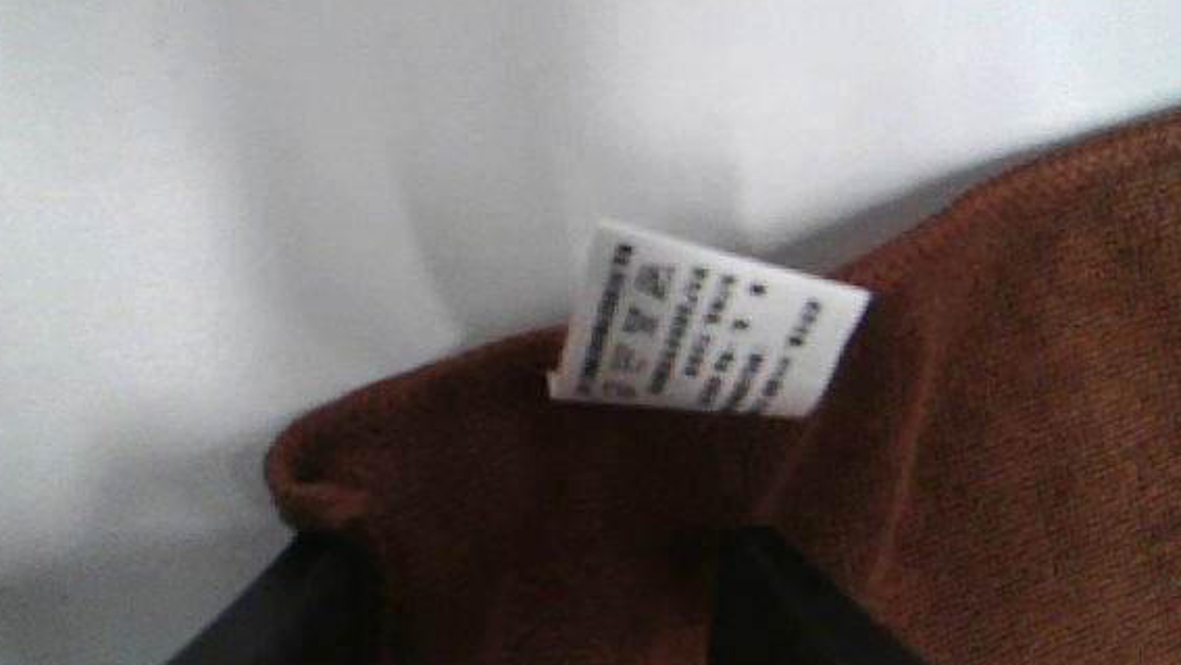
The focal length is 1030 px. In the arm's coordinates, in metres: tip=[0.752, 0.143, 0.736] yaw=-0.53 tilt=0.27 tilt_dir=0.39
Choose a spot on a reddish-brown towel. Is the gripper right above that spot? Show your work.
Reddish-brown towel: at (990, 478)
Going straight down, the gripper lands at: (527, 597)
Offset right in the picture ≈ 0.062 m
Offset up in the picture ≈ 0.012 m
Picture right, in the arm's axes = (cos(yaw), sin(yaw)) = (cos(-0.53), sin(-0.53)) = (0.863, -0.506)
Picture up, in the arm's axes = (-sin(yaw), cos(yaw)) = (0.506, 0.863)
Move = offset right * picture right + offset up * picture up = 0.062 * (0.863, -0.506) + 0.012 * (0.506, 0.863) = (0.060, -0.021) m
Target = tip + move = (0.752, 0.143) + (0.060, -0.021) = (0.812, 0.122) m
Length of the move = sqrt(0.060^2 + (-0.021)^2) = 0.064 m
Lined up (within 0.02 m)? 0.064 >= 0.02, so no
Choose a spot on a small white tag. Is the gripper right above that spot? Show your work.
Small white tag: at (686, 326)
Going straight down, the gripper lands at: (527, 597)
Offset right in the picture ≈ 0.015 m
Offset up in the picture ≈ 0.034 m
Picture right, in the arm's axes = (cos(yaw), sin(yaw)) = (cos(-0.53), sin(-0.53)) = (0.863, -0.506)
Picture up, in the arm's axes = (-sin(yaw), cos(yaw)) = (0.506, 0.863)
Move = offset right * picture right + offset up * picture up = 0.015 * (0.863, -0.506) + 0.034 * (0.506, 0.863) = (0.030, 0.022) m
Target = tip + move = (0.752, 0.143) + (0.030, 0.022) = (0.782, 0.165) m
Length of the move = sqrt(0.030^2 + 0.022^2) = 0.037 m
Lined up (within 0.02 m)? 0.037 >= 0.02, so no
